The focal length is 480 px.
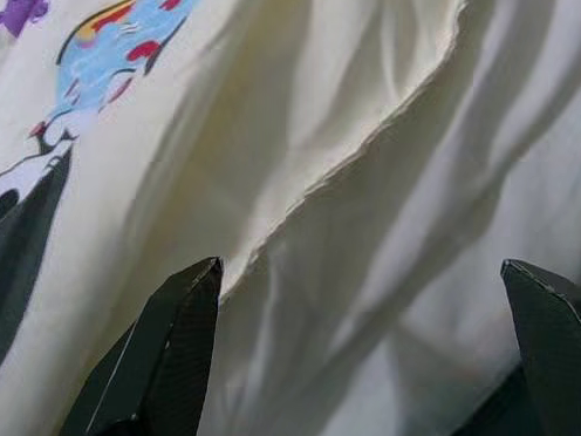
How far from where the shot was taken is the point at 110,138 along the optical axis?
0.12 meters

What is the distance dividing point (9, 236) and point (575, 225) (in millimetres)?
170

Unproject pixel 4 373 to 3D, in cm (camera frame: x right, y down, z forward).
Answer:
(-6.3, 3.4, 11.0)

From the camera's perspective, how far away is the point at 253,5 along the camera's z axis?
0.13m

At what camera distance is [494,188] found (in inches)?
5.97

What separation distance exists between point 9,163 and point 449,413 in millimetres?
227

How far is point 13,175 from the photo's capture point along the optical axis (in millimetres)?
226

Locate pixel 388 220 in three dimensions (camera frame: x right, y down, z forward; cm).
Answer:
(3.0, 0.1, 14.5)

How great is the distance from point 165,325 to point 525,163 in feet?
0.41

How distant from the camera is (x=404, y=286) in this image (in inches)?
5.91

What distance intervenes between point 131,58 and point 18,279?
0.458ft

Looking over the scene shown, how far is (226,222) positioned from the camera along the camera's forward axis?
0.13 meters

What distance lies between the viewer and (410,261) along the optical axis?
0.488 ft

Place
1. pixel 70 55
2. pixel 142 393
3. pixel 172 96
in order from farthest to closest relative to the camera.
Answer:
pixel 70 55, pixel 172 96, pixel 142 393

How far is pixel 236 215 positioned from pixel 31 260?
0.05 metres

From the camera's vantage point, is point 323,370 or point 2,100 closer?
point 323,370

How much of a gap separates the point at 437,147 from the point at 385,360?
0.230ft

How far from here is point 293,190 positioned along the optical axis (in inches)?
5.36

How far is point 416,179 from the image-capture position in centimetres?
14.4

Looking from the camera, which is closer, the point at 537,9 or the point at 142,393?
the point at 142,393

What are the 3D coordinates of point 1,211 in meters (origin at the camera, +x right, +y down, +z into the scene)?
(-0.121, -0.003, 0.208)

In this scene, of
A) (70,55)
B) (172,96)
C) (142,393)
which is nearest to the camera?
(142,393)

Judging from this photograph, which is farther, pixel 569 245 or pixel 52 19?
pixel 52 19
